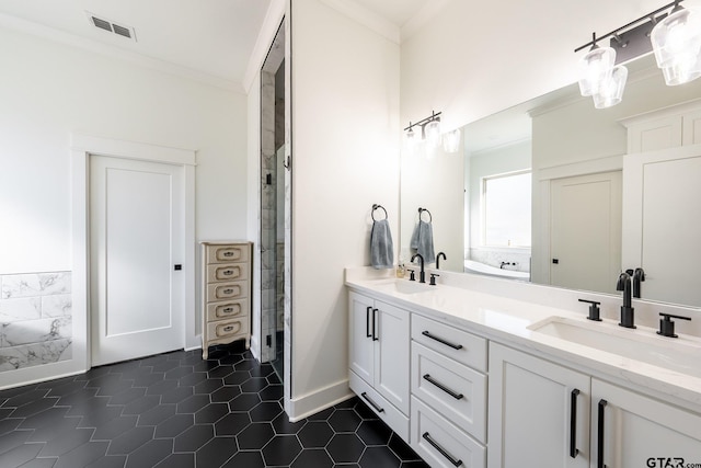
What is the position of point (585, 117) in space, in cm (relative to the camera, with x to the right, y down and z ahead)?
(117, -58, 129)

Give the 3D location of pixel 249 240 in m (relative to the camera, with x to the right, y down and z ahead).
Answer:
(-1.19, 0.08, 3.04)

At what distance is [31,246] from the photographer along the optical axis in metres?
2.17

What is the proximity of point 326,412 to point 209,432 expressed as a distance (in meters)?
0.76

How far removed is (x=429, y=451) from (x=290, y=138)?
2021 millimetres

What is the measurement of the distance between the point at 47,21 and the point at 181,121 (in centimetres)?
109

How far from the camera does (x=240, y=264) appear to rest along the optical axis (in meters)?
2.84

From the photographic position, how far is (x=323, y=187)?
1.90 m

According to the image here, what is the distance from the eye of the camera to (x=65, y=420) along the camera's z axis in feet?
5.75

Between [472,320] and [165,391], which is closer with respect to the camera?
[472,320]

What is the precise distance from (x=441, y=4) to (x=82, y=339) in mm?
4111

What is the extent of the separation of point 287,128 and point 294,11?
0.78 metres

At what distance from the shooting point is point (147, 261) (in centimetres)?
266

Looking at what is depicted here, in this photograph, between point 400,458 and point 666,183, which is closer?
point 666,183

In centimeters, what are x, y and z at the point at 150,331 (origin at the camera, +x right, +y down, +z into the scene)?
(-207, 101, 267)

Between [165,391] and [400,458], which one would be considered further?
[165,391]

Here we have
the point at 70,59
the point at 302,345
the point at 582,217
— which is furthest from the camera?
the point at 70,59

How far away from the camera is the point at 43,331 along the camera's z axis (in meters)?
2.21

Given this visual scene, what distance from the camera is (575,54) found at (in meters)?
1.29

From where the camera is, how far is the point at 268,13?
212 centimetres

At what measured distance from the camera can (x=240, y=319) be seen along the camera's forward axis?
285 centimetres

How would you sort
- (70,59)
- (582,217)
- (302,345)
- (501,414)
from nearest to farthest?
(501,414), (582,217), (302,345), (70,59)

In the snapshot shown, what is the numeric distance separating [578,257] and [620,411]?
78cm
